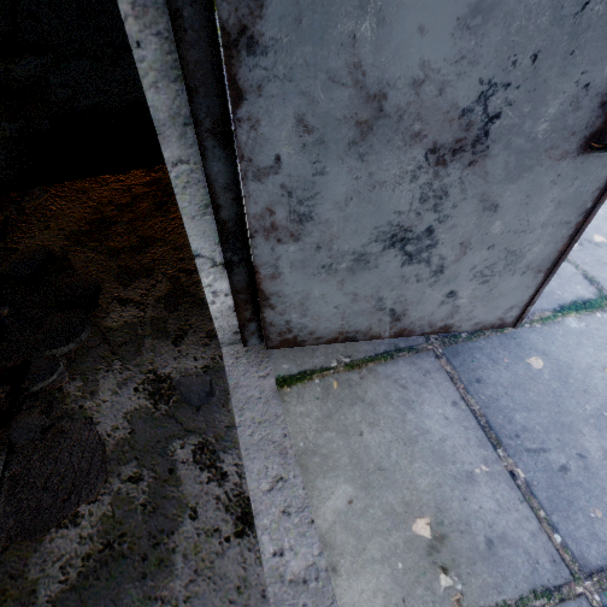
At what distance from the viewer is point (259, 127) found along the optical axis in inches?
40.5

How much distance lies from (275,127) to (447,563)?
4.87ft

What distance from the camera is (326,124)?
105 cm

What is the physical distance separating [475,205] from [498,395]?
34.9 inches

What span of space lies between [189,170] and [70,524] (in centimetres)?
127

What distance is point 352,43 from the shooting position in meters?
0.92

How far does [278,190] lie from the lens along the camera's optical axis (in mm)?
1172

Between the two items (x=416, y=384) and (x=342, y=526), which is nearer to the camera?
(x=342, y=526)

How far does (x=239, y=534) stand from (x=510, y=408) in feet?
4.01

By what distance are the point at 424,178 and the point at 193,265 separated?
1.38m

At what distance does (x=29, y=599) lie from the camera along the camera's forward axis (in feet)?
3.70

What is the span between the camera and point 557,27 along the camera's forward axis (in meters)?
0.96

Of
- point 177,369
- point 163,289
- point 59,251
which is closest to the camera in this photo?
point 177,369

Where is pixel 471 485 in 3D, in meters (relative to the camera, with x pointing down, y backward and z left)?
(0.70, -1.47, -0.63)

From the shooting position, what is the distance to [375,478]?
4.86 feet

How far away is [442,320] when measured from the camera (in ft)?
5.75

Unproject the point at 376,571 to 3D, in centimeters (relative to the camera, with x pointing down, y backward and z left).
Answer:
(91, -128, -25)

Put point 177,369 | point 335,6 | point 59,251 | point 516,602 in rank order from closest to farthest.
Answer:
point 335,6 → point 516,602 → point 177,369 → point 59,251

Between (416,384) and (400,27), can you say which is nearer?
(400,27)

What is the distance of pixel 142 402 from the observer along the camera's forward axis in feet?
5.21

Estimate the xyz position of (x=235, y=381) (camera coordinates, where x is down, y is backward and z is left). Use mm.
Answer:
(344, -1659, 301)

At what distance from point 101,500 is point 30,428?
45 cm

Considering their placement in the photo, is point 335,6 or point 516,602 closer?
point 335,6
